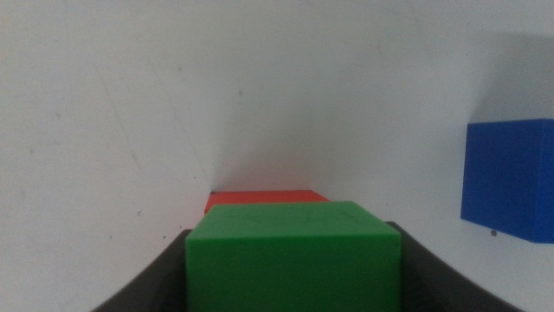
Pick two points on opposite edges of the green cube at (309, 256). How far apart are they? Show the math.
Actual span ≈ 5.1 cm
Edge pixels: (185, 256), (401, 256)
Apparent span = 401 - 185 = 216 px
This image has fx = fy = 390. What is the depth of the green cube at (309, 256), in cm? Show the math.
Distance = focal length · actual span / apparent span = 390 · 5.1 / 216 = 9.2 cm
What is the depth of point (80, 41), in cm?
17.4
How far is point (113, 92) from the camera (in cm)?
17.7
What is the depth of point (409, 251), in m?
0.10
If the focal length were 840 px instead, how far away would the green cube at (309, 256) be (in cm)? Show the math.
Distance = focal length · actual span / apparent span = 840 · 5.1 / 216 = 19.8 cm
